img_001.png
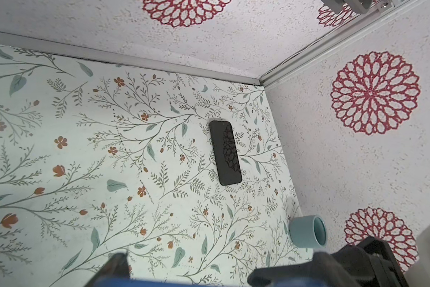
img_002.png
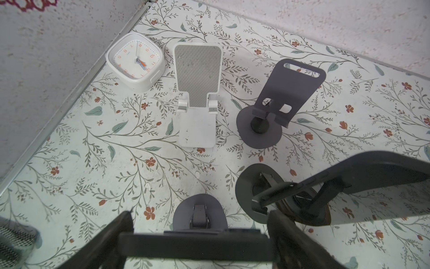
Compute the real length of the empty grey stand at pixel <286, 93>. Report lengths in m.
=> 0.142 m
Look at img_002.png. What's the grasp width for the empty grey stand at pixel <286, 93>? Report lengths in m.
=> 0.060 m
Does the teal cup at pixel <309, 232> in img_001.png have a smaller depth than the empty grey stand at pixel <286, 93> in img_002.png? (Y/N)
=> N
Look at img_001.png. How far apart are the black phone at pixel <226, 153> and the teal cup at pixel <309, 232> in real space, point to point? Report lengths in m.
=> 0.291 m
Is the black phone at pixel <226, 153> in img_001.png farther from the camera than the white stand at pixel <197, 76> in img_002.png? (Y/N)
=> Y
